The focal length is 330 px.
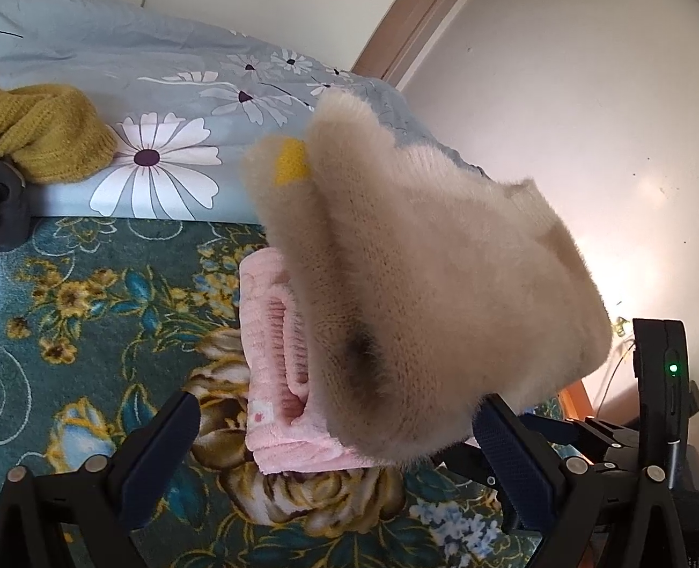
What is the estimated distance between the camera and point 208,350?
279mm

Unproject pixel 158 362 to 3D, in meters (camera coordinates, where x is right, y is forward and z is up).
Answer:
(-0.167, 0.247, -0.068)

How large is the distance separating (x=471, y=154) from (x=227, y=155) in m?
2.15

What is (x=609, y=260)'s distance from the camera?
1332 millimetres

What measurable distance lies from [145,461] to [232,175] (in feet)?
1.14

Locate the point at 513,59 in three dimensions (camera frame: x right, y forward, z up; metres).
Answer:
(1.193, 1.742, 1.615)

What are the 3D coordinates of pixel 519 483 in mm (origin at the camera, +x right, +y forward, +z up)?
(50, 72, -56)

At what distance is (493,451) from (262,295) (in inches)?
9.10

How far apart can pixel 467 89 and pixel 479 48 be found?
0.42 meters

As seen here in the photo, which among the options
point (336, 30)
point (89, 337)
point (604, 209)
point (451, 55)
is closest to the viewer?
point (89, 337)

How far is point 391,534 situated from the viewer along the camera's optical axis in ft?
0.82

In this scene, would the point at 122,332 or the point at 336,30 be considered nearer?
the point at 122,332

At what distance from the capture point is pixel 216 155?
0.37m

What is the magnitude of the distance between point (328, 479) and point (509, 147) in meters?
2.19

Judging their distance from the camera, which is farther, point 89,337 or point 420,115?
point 420,115

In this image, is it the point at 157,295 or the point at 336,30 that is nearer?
the point at 157,295

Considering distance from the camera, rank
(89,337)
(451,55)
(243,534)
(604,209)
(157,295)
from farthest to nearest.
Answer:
(451,55)
(604,209)
(157,295)
(89,337)
(243,534)

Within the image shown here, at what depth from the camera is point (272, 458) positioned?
23.0 cm

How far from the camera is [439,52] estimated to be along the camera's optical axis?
2331 millimetres

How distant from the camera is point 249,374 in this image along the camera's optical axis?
28.5 cm

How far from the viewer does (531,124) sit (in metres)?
1.70

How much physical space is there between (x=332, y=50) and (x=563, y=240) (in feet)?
4.79

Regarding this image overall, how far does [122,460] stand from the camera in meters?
0.06
